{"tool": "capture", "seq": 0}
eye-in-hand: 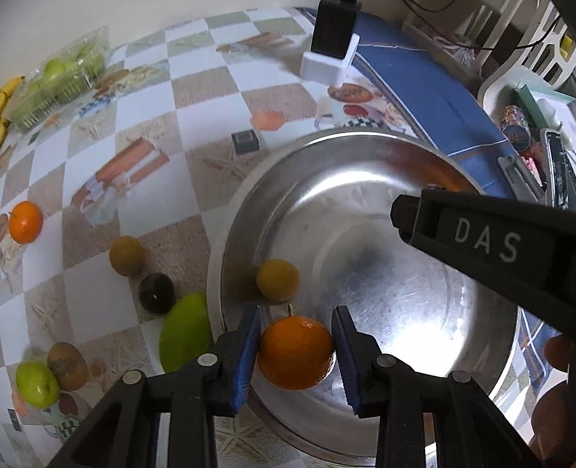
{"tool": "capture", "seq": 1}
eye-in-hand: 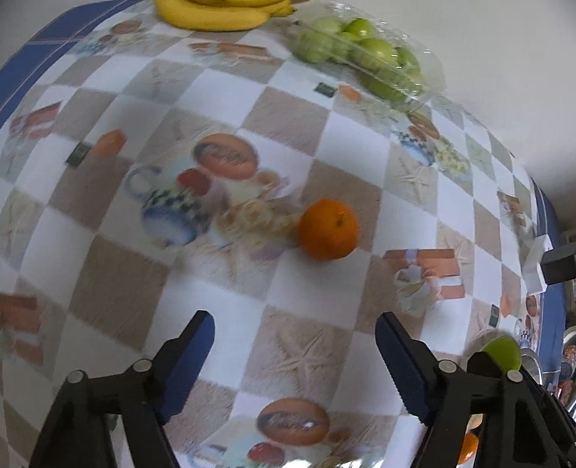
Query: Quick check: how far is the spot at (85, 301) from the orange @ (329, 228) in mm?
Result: 174 mm
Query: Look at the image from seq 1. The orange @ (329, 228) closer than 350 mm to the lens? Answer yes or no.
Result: yes
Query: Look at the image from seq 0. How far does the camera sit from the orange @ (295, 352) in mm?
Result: 96 mm
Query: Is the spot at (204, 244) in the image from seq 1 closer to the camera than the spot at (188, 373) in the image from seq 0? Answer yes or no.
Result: no
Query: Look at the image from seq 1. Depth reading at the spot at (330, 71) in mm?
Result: 255 mm
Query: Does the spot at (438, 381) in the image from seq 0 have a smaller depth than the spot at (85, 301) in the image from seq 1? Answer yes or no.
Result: yes
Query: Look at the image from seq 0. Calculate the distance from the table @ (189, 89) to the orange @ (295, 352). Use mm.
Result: 265 mm
